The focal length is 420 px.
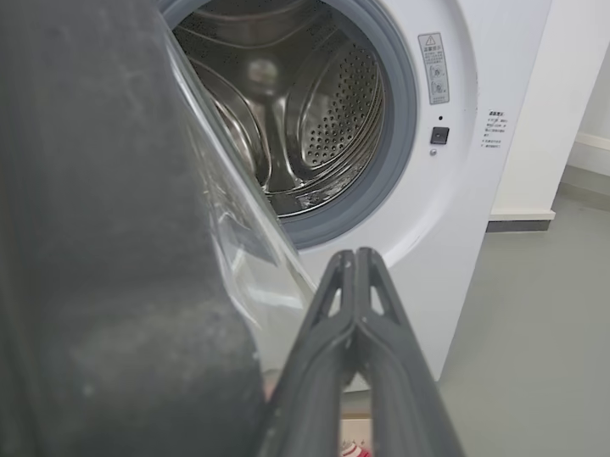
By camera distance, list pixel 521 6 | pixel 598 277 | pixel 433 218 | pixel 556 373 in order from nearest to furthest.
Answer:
pixel 521 6, pixel 433 218, pixel 556 373, pixel 598 277

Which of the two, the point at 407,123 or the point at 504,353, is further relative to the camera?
the point at 504,353

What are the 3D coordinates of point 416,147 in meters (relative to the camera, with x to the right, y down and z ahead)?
(0.143, -0.103, 0.524)

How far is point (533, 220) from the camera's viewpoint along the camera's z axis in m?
1.30

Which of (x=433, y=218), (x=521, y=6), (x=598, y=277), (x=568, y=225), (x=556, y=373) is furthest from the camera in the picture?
(x=568, y=225)

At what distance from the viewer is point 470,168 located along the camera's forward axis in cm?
52.2

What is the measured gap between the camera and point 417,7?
0.44m

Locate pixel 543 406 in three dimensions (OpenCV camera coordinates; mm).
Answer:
(443, 335, 718)

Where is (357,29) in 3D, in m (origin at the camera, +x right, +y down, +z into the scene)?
(0.058, -0.219, 0.458)

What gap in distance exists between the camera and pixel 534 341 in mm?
865

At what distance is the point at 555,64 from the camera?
3.439 ft

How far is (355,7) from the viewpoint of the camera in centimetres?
43.5

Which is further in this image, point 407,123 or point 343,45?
point 343,45

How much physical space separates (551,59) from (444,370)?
2.830 ft

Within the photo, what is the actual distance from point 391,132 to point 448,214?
0.454ft

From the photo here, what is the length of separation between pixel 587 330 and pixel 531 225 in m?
0.49

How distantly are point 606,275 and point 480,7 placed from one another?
1030 mm

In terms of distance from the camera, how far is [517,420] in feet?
2.27

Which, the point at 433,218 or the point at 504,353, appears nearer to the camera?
the point at 433,218

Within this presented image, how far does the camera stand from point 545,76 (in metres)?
1.06

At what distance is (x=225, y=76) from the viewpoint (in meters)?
0.82

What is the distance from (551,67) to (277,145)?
2.564ft

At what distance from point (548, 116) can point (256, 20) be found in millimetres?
861
